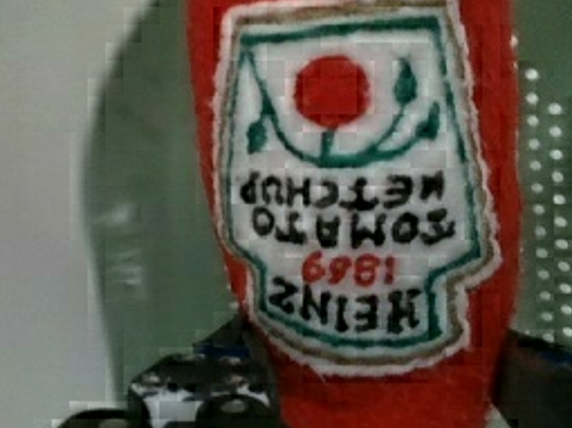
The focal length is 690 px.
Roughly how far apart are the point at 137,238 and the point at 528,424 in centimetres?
14.5

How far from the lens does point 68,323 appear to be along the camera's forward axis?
23.6 cm

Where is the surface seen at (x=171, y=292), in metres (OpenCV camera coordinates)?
(-0.041, 0.028, 0.245)

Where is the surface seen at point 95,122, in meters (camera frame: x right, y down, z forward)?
(-0.068, -0.033, 0.244)

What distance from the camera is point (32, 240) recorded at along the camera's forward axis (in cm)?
23.5

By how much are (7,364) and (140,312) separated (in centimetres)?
4.7

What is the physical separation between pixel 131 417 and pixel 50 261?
145 mm

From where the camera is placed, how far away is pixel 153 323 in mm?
244

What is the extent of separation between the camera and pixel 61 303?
23.6 cm

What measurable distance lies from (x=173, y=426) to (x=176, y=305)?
0.138m

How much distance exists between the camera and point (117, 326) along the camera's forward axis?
24.1cm

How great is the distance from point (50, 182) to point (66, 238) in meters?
0.021

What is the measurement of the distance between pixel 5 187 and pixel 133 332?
0.068 meters

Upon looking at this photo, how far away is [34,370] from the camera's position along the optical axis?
0.230 m

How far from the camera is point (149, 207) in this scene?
24.4 centimetres

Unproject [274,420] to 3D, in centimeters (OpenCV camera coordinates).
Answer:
(-0.2, 3.2, 10.8)

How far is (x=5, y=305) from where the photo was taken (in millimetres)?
230

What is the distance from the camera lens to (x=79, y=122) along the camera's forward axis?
0.243 m
